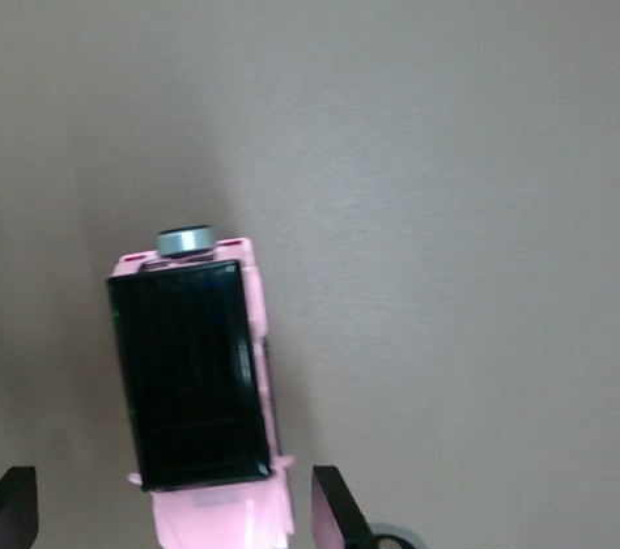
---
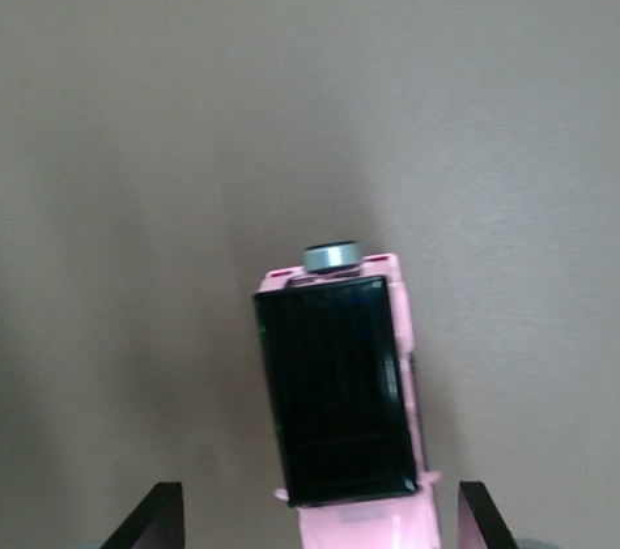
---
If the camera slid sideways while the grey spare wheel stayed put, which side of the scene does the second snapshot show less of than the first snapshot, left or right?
right
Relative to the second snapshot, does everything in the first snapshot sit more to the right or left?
left
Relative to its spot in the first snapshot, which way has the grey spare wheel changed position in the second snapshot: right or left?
right
